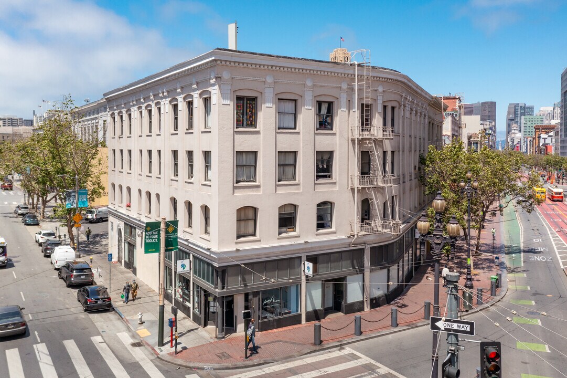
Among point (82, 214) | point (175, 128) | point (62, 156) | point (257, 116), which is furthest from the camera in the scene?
point (82, 214)

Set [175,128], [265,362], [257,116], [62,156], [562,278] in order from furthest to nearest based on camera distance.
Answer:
[62,156] > [562,278] > [175,128] > [257,116] > [265,362]

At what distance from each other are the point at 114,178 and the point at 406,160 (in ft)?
89.7

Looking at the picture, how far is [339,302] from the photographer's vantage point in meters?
28.5

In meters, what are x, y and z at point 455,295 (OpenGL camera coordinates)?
(5.41, -3.35, -14.52)

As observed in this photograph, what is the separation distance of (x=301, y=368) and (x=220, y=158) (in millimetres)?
11126

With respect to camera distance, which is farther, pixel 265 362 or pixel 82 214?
pixel 82 214

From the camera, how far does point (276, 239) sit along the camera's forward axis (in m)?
26.0

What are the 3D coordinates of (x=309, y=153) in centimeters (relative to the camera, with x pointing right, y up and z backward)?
(153, 207, -2695)

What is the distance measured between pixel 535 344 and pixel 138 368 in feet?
64.8

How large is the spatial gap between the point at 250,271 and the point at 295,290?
327 centimetres

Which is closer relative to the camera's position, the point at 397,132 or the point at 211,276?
the point at 211,276

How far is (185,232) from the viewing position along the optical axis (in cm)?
2831

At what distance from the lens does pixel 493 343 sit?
39.6 feet

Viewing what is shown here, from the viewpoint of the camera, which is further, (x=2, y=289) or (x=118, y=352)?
(x=2, y=289)

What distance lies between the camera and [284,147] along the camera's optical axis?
26203 mm

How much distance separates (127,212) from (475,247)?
34217mm

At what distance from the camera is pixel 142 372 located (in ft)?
66.4

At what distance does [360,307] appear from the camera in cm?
2894

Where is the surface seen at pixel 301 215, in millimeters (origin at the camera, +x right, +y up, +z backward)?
(1066, -1539, -26766)

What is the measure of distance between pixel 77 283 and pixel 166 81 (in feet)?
52.9

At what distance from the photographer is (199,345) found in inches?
920

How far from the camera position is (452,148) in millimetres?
42031
